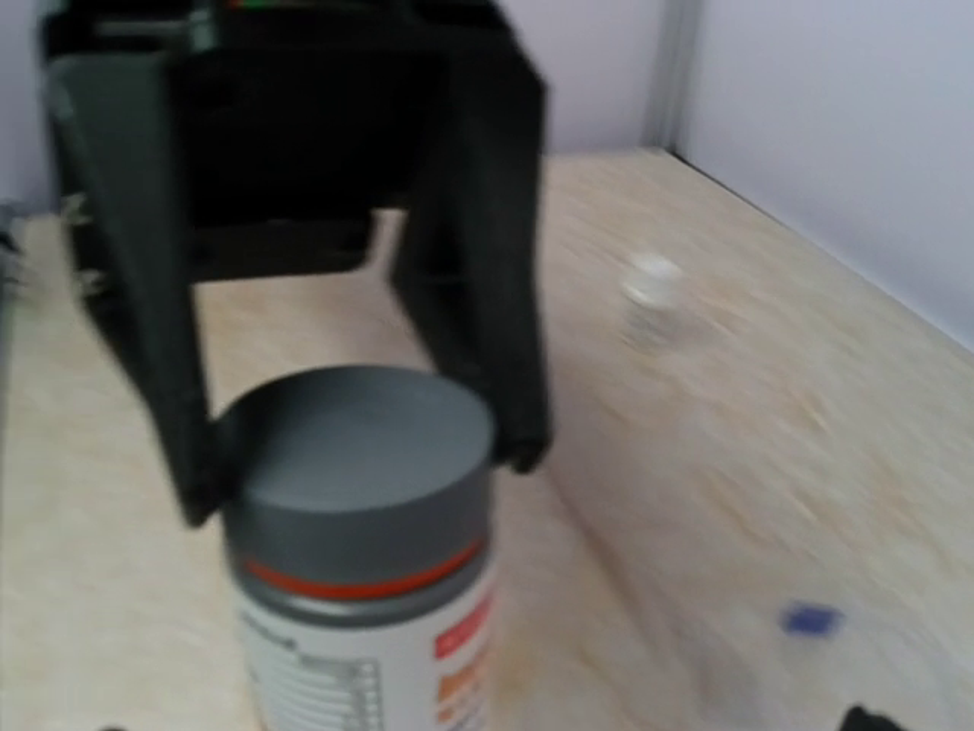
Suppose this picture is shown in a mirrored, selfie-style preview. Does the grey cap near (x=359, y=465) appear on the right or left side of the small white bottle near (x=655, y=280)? right
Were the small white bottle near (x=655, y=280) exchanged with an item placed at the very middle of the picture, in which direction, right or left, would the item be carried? right
